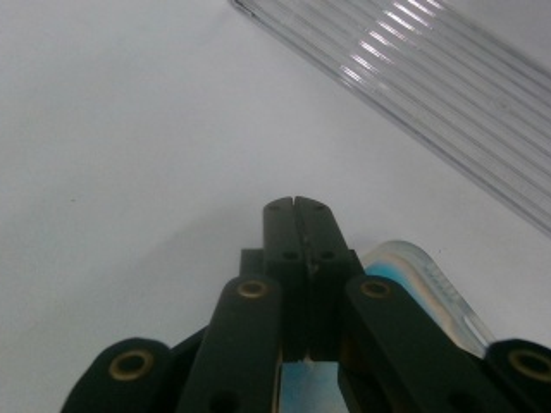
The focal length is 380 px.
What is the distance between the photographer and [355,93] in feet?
0.511

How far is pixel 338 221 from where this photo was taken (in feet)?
0.416

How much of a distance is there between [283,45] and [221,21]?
28mm

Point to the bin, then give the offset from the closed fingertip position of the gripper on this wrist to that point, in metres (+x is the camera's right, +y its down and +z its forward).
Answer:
[493, 112], offset (0.093, -0.049, 0.057)

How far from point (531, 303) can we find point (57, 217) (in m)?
0.154

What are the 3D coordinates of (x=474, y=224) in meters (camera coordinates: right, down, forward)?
(0.072, 0.007, 0.139)

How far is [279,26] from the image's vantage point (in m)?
0.163

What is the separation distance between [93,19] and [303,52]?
3.35 inches

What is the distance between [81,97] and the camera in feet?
0.410

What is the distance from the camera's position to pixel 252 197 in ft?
0.404

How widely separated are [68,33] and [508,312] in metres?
0.184

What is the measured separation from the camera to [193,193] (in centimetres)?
11.9

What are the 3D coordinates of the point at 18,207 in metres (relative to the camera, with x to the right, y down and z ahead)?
(-0.074, 0.000, 0.103)

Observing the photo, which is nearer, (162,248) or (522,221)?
(162,248)

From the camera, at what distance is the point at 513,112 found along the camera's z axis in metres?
0.174

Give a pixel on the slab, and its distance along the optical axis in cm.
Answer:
(417, 276), 11.4 cm

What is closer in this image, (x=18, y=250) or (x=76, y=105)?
(x=18, y=250)

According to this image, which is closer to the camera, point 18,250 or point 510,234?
point 18,250

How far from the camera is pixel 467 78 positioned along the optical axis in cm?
17.7
